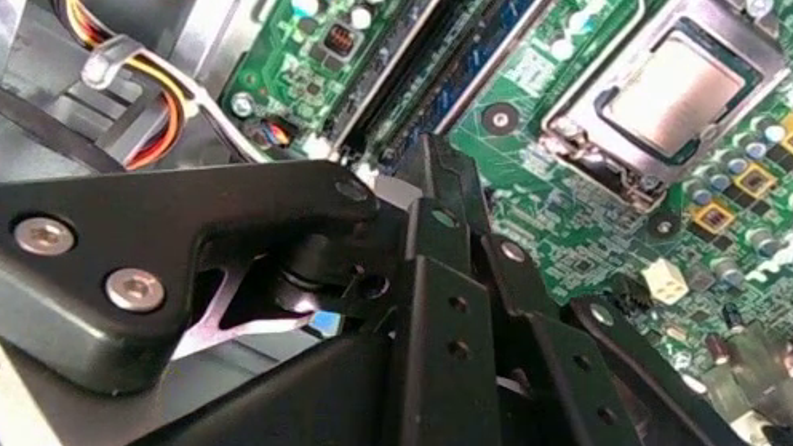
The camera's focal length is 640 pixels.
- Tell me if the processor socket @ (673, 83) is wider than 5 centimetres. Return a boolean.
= True
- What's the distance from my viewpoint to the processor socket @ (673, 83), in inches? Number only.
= 7.6
